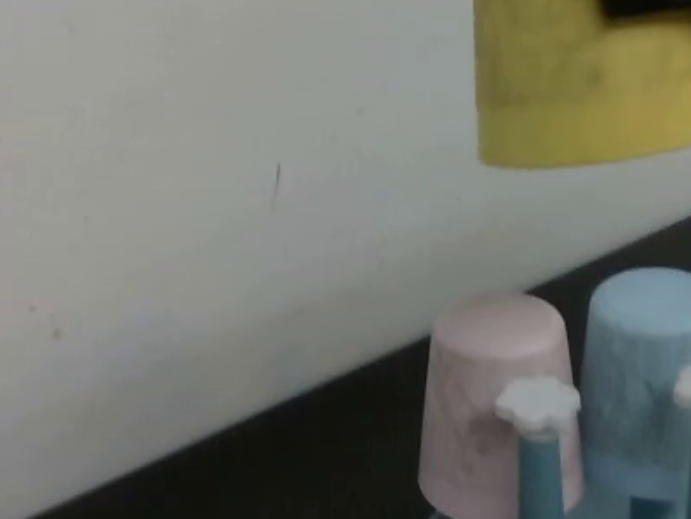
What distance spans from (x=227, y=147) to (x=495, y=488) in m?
0.27

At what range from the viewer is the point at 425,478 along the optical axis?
1.491 feet

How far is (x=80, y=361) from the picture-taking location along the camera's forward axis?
0.59m

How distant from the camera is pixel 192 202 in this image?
23.81 inches

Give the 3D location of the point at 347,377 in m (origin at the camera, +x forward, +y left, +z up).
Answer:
(0.708, -0.001, -0.078)

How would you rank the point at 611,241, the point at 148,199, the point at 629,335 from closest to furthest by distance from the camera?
the point at 629,335
the point at 148,199
the point at 611,241

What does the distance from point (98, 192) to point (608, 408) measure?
287 mm

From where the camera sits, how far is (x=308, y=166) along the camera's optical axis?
0.64 meters

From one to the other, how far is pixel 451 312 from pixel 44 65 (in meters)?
0.25

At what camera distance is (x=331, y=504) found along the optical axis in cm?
58.5

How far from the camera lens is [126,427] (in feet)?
2.04

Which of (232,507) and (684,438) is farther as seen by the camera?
(232,507)

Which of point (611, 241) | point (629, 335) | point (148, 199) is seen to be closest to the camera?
point (629, 335)

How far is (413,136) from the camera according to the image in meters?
0.68

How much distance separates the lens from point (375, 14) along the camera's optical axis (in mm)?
634

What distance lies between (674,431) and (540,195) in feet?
1.15

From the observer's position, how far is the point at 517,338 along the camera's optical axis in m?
0.41

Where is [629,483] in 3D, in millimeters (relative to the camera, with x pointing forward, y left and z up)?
(465, -125, -98)

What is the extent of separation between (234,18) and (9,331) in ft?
0.67

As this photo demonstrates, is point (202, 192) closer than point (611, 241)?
Yes

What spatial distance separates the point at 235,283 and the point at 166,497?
128mm

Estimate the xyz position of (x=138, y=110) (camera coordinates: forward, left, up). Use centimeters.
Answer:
(56.7, 11.1, 8.0)
